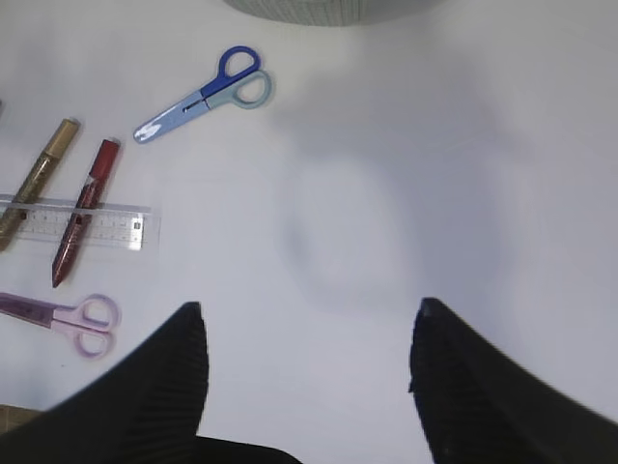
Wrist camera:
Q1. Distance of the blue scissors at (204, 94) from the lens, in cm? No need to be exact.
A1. Its depth is about 39 cm.

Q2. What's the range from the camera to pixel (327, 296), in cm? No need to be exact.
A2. I'd say 38 cm.

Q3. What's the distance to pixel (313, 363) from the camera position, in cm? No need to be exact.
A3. Looks like 38 cm.

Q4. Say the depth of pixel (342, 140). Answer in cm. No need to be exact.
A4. The camera is 38 cm from pixel (342, 140).

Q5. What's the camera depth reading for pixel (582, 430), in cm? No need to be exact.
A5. Its depth is about 7 cm.

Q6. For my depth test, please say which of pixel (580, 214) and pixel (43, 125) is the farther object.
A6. Pixel (43, 125) is the farther one.

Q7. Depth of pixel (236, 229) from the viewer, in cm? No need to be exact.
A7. It's 39 cm away.

